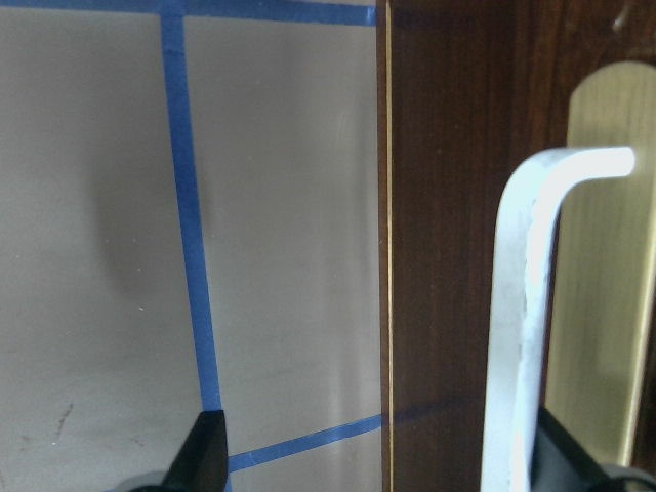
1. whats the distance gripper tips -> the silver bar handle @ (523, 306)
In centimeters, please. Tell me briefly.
The Euclidean distance from the gripper fingertips to the silver bar handle @ (523, 306) is 6.9 cm.
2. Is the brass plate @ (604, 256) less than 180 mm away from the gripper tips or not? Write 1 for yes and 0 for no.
1
